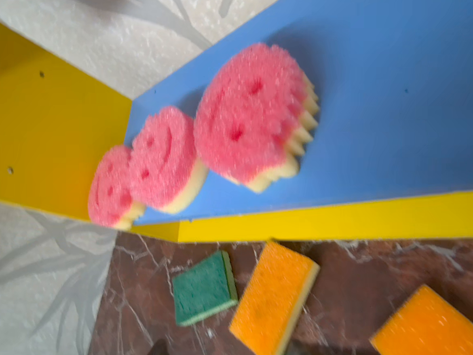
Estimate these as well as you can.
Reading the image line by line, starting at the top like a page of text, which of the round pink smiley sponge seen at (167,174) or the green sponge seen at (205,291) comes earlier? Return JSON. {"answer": "the round pink smiley sponge"}
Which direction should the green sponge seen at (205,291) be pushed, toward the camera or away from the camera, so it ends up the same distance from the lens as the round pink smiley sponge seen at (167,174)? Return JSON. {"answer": "toward the camera"}
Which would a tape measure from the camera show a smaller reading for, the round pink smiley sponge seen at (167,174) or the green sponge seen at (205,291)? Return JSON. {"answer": "the round pink smiley sponge"}
